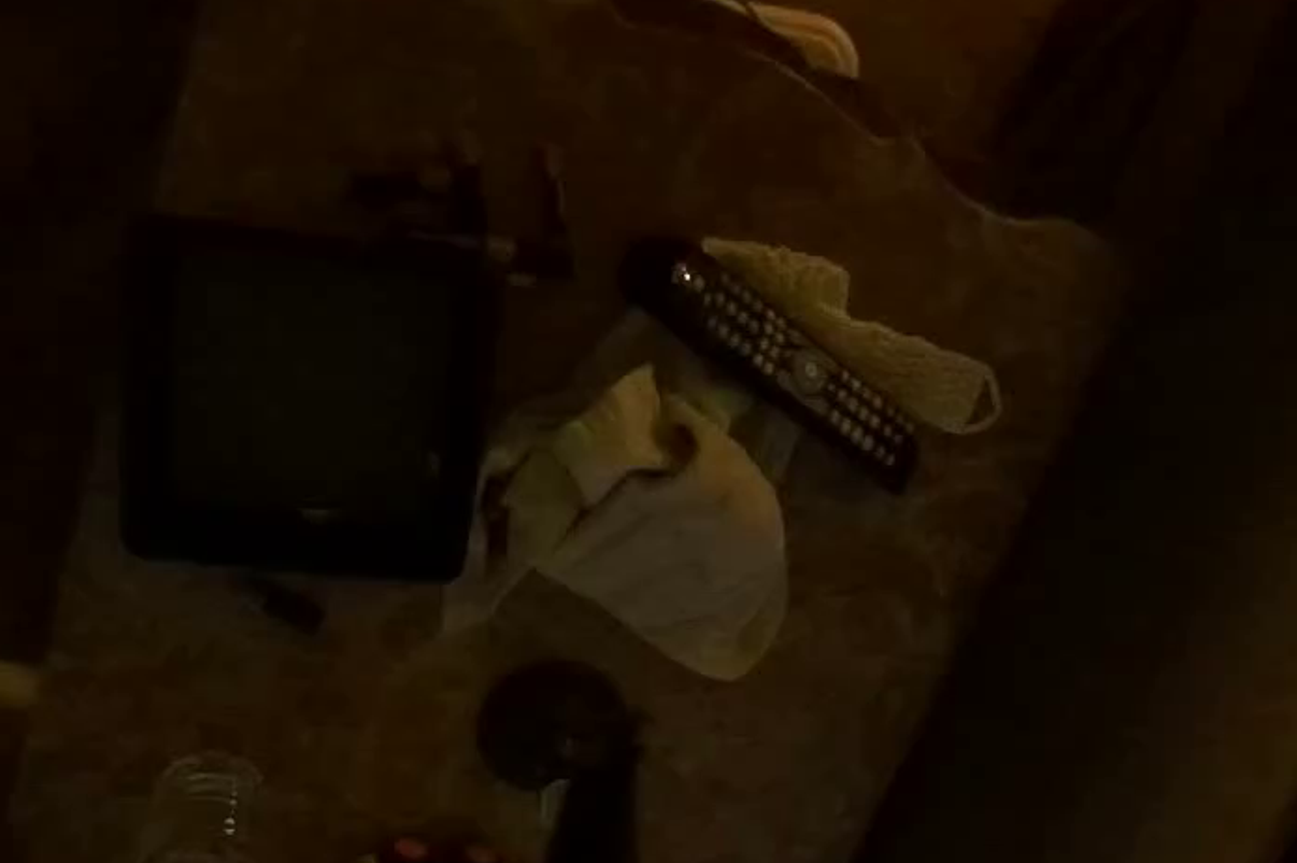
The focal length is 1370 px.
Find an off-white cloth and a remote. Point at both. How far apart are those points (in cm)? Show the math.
Off-white cloth: at (634, 495), depth ≈ 74.3 cm
Remote: at (683, 286), depth ≈ 71.9 cm
Offset in the image plane ≈ 11.1 cm
Depth offset = 74.3 - 71.9 = 2.4 cm
Total distance = sqrt(offset in the image plane^2 + depth offset^2) = sqrt(11.1^2 + 2.4^2) = 11.4 cm
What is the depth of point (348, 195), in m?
0.699
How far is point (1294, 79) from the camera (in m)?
0.757
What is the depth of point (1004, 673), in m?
0.883
